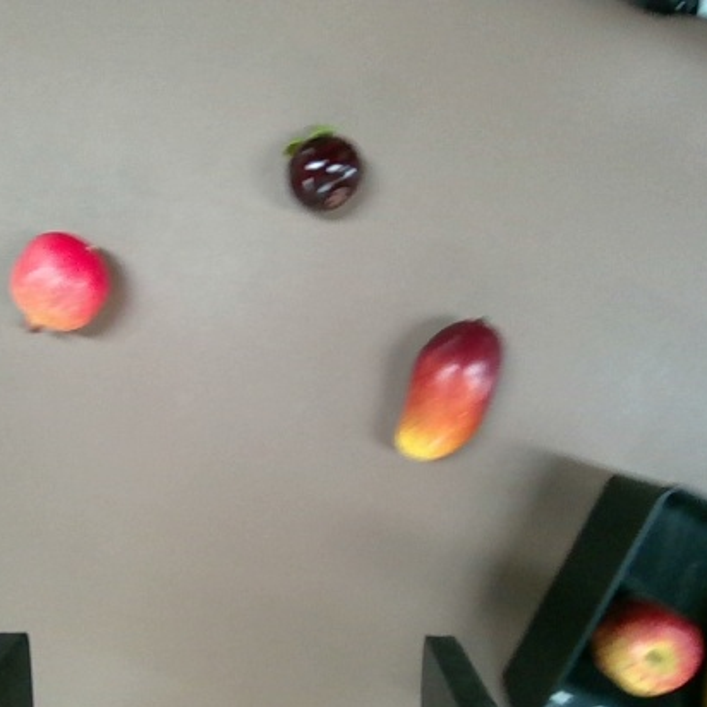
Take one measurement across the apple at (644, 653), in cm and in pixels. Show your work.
Real span ≈ 7.6 cm
Edge pixels: (622, 689), (672, 609)
Apparent span = √((672 − 622)² + (689 − 609)²) = 94 px
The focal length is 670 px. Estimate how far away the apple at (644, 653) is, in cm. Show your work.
Distance from the camera = focal length × real span ÷ apparent span = 670 × 7.6 ÷ 94 = 54.2 cm
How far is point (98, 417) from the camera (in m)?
0.603
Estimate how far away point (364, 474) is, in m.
0.587
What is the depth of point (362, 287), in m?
0.568
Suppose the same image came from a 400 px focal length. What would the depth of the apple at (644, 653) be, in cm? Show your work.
Distance from the camera = focal length × real span ÷ apparent span = 400 × 7.6 ÷ 94 = 32.3 cm
